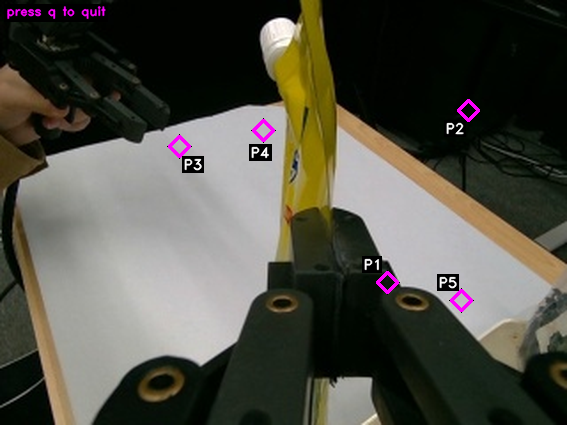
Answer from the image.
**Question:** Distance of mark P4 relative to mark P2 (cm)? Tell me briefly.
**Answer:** Going straight from mark P2 to mark P4 covers 130 cm.

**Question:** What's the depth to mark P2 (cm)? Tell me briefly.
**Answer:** The z-distance from the camera to mark P2 is 162 cm.

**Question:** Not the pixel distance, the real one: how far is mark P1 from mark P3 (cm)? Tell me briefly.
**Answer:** The straight-line distance between mark P1 and mark P3 is 58 cm.

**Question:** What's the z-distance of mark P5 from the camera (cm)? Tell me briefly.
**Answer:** The depth of mark P5 is 43 cm.

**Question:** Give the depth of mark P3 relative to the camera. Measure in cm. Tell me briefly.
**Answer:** Mark P3 sits 61 cm from the camera.

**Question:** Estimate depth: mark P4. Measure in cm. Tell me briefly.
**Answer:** Looking through the camera, mark P4 is about 66 cm away.

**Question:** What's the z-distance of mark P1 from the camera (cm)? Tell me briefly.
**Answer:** Mark P1 is at a depth of 8 cm.

